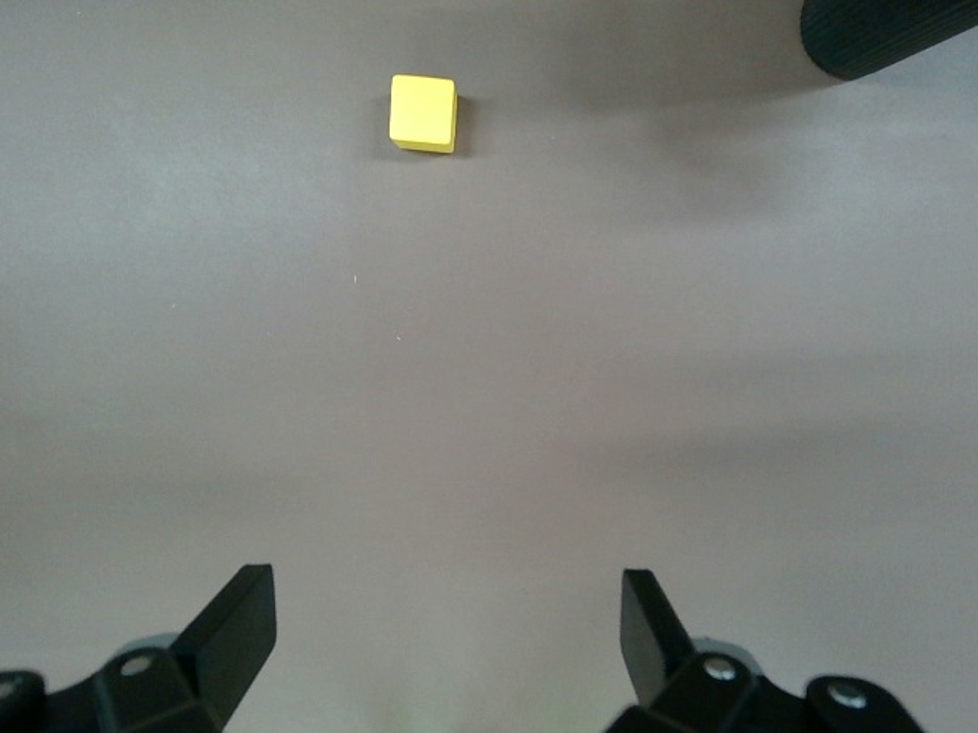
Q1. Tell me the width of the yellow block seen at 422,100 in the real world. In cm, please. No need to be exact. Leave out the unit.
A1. 5

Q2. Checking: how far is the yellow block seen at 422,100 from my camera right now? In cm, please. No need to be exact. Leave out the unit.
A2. 46

